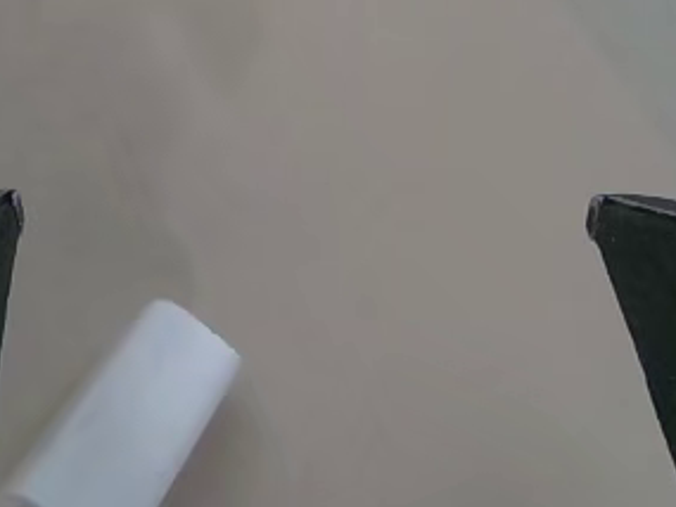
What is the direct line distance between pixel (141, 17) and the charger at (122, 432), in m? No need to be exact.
~0.12 metres
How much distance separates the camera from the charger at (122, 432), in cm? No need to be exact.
~18 centimetres
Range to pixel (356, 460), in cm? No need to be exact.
~22 centimetres
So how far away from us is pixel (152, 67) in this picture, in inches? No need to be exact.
~9 inches
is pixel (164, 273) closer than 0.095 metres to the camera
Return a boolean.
false
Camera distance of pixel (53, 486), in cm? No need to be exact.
~17 centimetres
